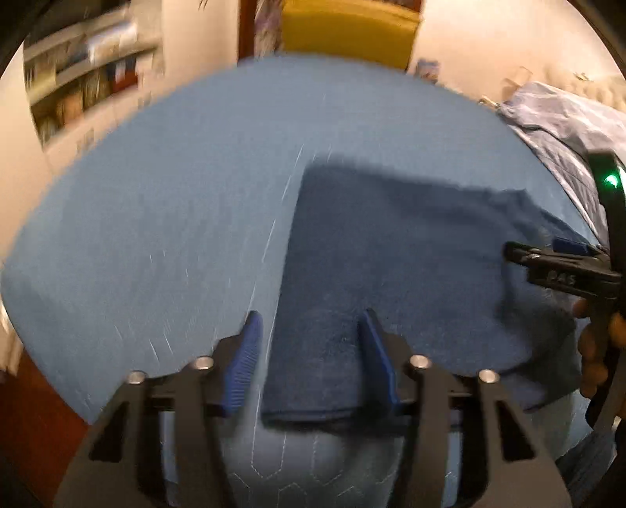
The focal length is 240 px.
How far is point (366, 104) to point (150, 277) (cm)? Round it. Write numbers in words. fifty-five centimetres
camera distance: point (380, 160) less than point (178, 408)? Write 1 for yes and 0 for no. 0
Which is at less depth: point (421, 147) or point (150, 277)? point (150, 277)
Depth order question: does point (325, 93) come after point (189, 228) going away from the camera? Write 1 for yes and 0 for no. 1
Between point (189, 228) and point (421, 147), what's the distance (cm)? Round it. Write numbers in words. thirty-nine centimetres
